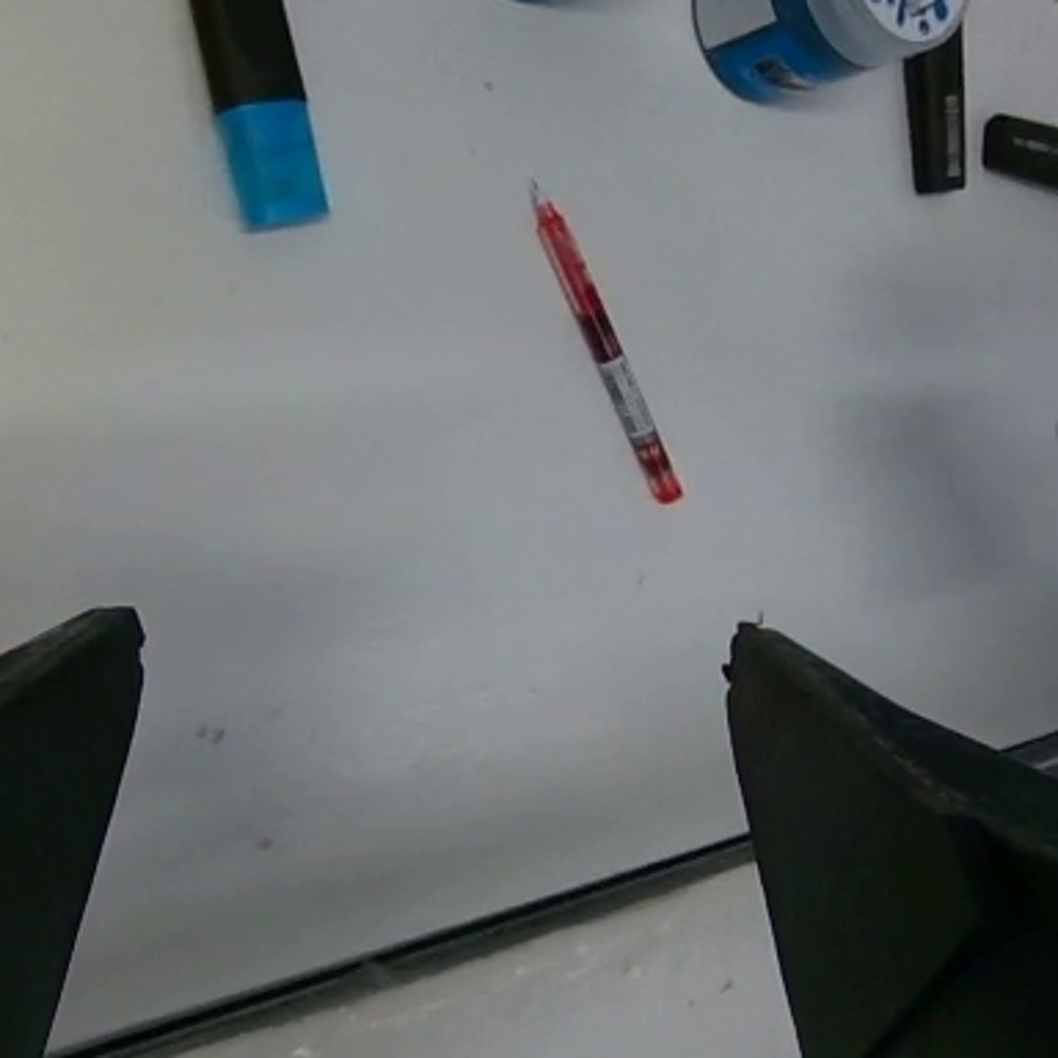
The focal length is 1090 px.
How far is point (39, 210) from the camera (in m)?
0.287
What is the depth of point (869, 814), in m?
0.095
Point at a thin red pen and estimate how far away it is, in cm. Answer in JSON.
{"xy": [555, 232], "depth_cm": 36.5}
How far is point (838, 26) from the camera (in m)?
0.347
